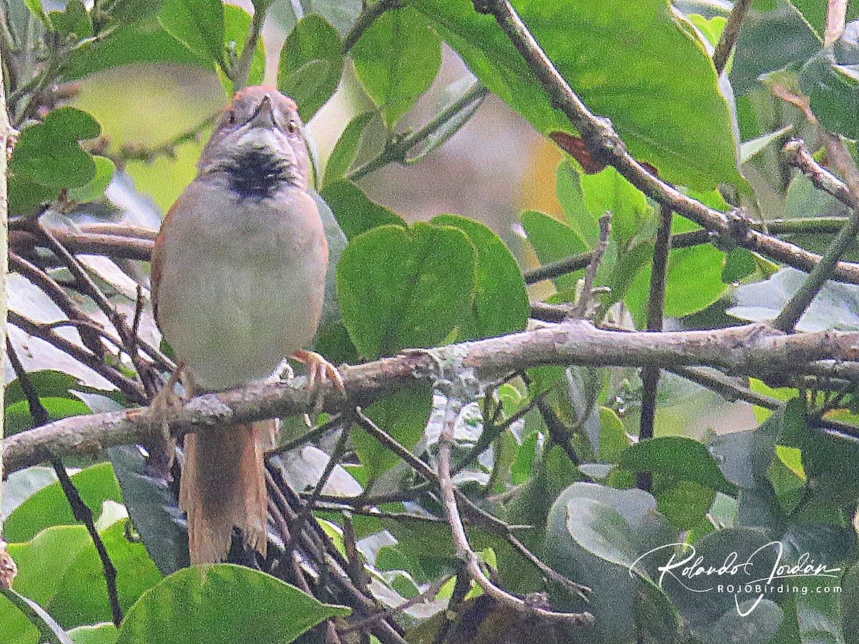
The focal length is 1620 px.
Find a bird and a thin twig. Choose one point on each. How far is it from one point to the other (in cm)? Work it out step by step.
Bird: at (240, 303), depth ~ 54.7 cm
Thin twig: at (701, 238), depth ~ 51.0 cm
Gap across the image ~ 15.1 cm
Depth gap = 54.7 - 51.0 = 3.7 cm
Straight-line distance = sqrt(gap across the image**2 + depth gap**2) = sqrt(15.1**2 + 3.7**2) = 15.5 cm
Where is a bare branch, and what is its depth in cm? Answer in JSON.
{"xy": [464, 538], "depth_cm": 39.9}
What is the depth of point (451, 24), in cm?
46.4
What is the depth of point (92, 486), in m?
0.515
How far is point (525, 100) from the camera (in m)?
0.476
